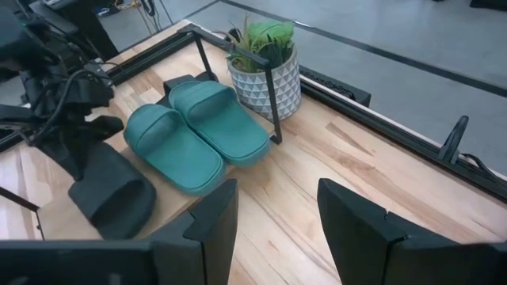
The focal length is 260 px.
Can you estimate how wide the teal slide at pixel (x=204, y=100) actually is (meters)? Roughly is fine.
0.09 m
Estimate the distance from the camera to the teal slide at pixel (x=204, y=100). (Unit: meters) Roughly is fine.
0.45 m
